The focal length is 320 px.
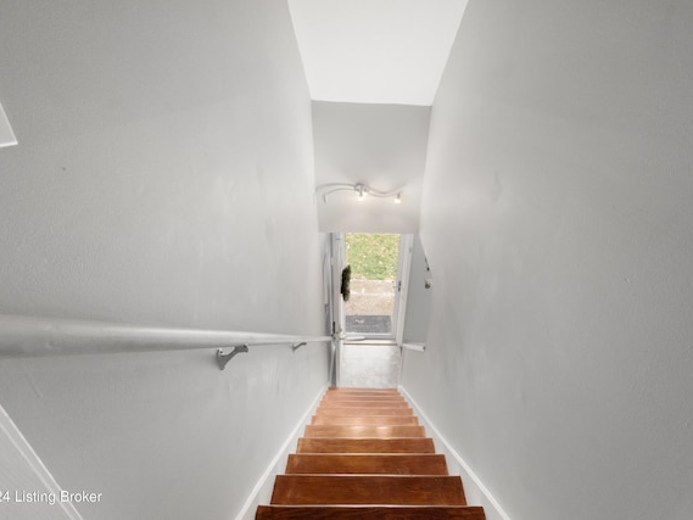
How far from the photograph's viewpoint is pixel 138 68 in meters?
0.65

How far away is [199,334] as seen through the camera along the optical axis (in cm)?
75

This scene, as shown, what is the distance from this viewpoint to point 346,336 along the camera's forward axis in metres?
4.89

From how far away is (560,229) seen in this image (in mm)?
903

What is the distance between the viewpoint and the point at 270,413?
5.25 ft

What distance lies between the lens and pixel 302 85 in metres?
2.62

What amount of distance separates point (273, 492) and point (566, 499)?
122cm

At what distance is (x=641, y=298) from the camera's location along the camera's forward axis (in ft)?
2.09

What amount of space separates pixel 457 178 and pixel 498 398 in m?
1.34

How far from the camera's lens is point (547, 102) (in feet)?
3.23

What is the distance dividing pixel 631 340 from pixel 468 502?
1.31m

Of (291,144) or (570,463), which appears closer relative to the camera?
(570,463)

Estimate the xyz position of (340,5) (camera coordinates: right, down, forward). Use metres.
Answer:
(-0.04, -1.59, 2.03)

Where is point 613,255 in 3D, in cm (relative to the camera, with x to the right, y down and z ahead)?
(60, -1, 71)

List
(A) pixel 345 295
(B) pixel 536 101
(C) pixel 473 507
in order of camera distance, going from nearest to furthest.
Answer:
(B) pixel 536 101
(C) pixel 473 507
(A) pixel 345 295

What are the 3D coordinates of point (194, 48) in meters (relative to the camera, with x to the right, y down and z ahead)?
(-0.40, -0.56, 0.87)

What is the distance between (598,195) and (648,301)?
0.27 metres

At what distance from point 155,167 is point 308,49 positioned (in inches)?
86.5

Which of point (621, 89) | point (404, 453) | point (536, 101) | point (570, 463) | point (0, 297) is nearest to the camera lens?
point (0, 297)

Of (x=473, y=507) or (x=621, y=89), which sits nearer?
(x=621, y=89)

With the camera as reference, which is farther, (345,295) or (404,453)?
(345,295)

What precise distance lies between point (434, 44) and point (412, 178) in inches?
52.8

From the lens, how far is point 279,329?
6.04 feet
